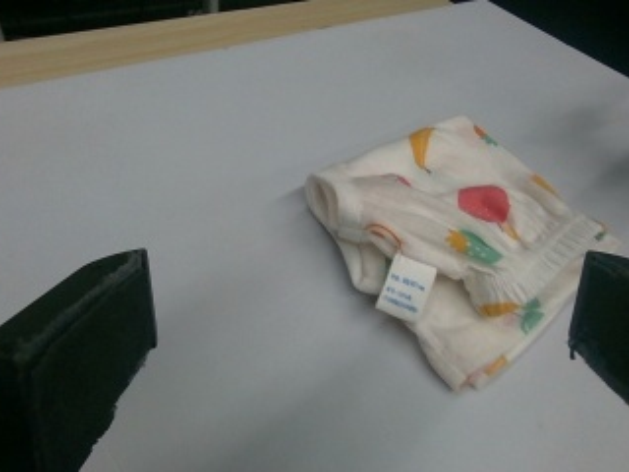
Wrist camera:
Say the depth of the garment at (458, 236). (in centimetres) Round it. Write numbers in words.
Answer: twenty centimetres
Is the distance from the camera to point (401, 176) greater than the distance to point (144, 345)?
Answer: yep
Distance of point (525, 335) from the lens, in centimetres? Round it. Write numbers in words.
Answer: twenty-one centimetres
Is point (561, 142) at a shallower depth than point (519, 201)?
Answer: nope
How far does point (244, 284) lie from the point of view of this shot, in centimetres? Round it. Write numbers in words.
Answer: twenty centimetres
